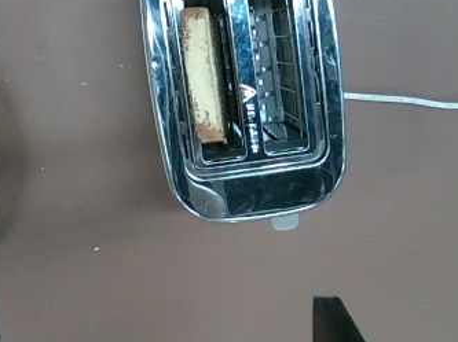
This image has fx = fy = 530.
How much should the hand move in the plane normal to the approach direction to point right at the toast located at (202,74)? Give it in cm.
right by 2.3 cm / up by 6.0 cm
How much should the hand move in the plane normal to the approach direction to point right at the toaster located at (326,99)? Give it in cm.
right by 12.4 cm / up by 4.0 cm
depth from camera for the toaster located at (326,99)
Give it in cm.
approximately 43.6 cm
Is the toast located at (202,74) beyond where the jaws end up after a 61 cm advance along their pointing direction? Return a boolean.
false
